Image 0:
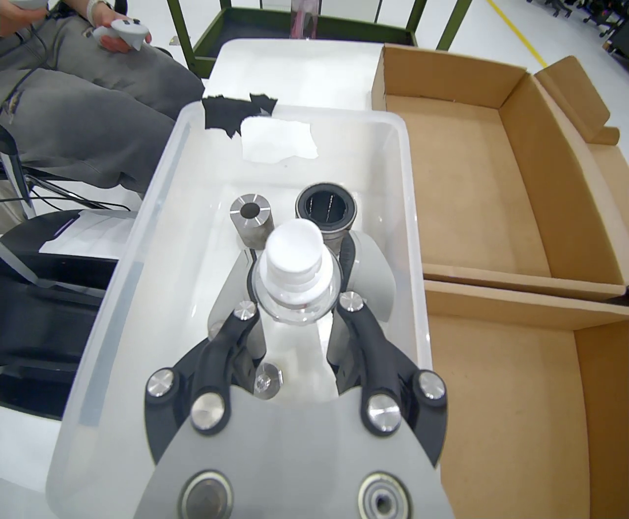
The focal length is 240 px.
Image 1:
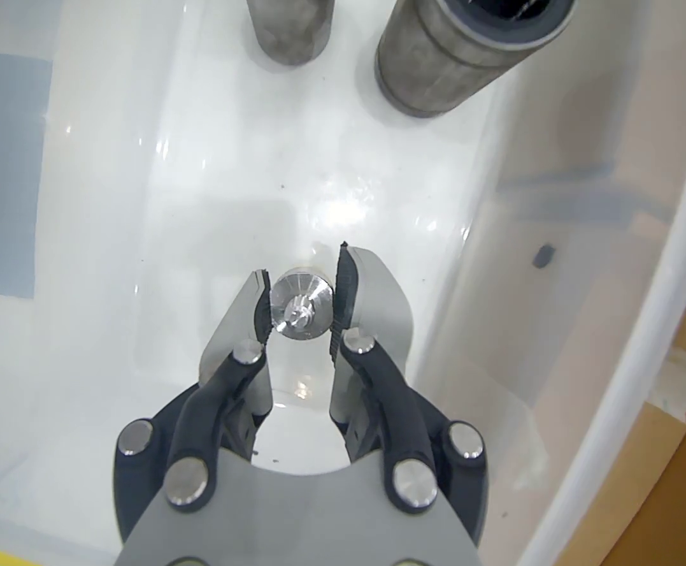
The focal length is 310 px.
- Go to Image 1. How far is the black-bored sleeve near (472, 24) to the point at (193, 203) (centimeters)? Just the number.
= 14.1
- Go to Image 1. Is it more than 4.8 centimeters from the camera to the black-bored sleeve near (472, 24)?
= yes
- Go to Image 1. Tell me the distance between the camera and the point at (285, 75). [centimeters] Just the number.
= 14.5
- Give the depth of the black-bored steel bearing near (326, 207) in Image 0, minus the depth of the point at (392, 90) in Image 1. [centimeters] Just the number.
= 7.5
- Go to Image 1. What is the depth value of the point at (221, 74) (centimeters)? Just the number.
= 14.1
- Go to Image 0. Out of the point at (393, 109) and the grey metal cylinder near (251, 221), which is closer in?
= grey metal cylinder near (251, 221)
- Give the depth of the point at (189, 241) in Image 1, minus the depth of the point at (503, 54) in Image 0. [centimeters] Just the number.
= -142.5
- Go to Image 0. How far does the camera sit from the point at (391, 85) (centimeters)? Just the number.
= 34.4
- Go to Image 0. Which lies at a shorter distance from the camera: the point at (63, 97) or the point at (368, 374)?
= point at (368, 374)
